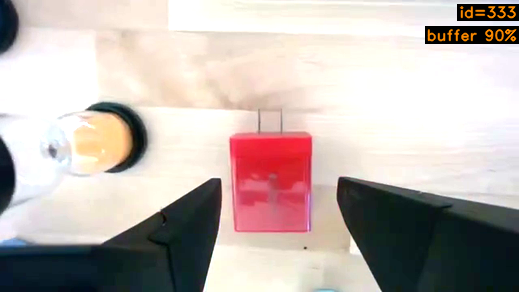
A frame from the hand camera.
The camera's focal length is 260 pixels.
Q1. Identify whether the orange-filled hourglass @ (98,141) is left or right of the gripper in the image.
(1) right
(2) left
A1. 2

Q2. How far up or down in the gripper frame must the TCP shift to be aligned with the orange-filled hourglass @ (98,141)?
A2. 0.7 cm up

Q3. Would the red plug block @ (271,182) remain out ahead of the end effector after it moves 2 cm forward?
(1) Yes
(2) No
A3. 1

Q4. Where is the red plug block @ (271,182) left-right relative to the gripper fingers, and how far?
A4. 0.3 cm to the left

